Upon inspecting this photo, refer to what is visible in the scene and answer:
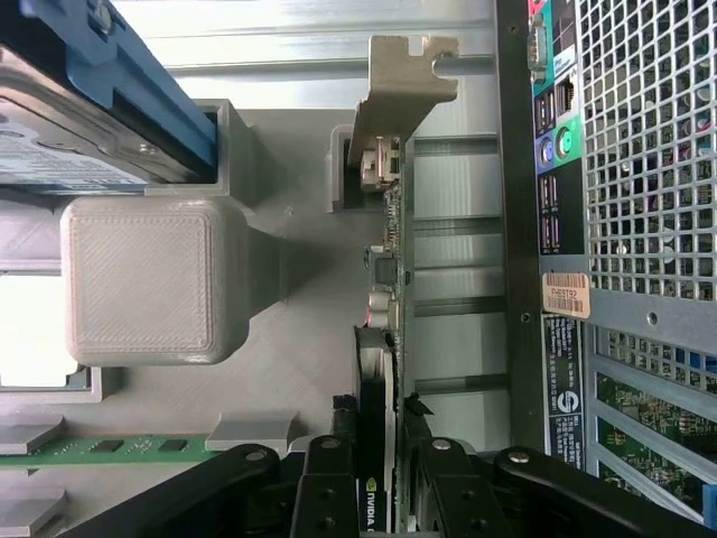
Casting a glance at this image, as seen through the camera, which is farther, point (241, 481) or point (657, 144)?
point (657, 144)

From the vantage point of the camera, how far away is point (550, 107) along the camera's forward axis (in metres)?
0.19

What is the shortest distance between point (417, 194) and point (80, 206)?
0.17 m

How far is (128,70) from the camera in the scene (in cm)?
10.4

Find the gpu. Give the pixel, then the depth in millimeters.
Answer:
(382, 281), 151 millimeters

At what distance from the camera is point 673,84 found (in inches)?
4.81

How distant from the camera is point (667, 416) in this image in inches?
8.12

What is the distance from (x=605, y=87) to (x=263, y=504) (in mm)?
166

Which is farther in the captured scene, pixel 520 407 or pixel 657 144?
pixel 520 407

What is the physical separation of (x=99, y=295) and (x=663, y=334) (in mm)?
147

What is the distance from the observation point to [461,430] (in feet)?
0.74

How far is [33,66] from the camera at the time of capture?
76 millimetres

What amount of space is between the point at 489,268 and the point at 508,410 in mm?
73

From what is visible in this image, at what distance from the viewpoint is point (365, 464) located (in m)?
0.13

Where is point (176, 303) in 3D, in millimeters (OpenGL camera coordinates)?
(-30, -5, -73)

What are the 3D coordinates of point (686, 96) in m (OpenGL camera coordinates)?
(0.089, 0.048, -0.118)

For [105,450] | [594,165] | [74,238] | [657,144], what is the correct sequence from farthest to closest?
[105,450], [594,165], [657,144], [74,238]

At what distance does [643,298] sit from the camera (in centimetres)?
13.9
